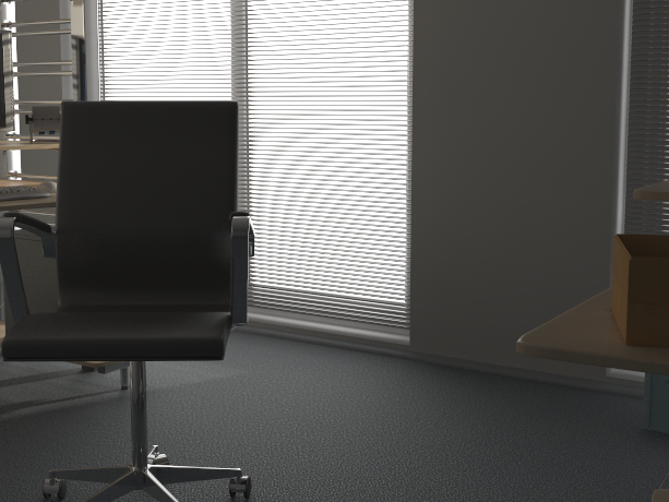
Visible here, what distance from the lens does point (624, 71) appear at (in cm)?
347

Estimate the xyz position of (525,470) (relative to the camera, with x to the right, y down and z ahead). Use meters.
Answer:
(0.54, 0.62, 2.79)

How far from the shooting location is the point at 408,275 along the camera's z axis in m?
4.01

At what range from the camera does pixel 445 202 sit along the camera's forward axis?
12.5ft

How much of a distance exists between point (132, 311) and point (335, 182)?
1.87 m

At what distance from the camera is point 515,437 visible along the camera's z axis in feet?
10.1

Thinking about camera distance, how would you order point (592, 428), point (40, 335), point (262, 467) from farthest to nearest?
1. point (592, 428)
2. point (262, 467)
3. point (40, 335)

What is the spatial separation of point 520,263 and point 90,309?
1.75 m

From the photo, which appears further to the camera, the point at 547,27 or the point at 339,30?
the point at 339,30

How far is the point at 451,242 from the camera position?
3817mm

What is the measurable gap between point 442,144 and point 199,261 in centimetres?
150

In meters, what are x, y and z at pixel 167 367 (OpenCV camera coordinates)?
(-0.66, 0.46, 3.82)

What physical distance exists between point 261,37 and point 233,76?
310mm

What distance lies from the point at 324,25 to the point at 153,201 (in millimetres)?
1900

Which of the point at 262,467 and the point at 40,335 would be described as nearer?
the point at 40,335

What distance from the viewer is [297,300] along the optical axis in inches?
175

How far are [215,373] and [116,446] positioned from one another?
82cm

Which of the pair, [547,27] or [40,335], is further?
[547,27]

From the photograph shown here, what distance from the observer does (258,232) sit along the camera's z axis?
440cm

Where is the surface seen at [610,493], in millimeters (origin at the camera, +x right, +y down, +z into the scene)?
(738, 649, 2639)

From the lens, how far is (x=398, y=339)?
13.3ft

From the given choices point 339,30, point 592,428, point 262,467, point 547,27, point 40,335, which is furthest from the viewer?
point 339,30

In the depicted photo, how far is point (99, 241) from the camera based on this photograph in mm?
2554
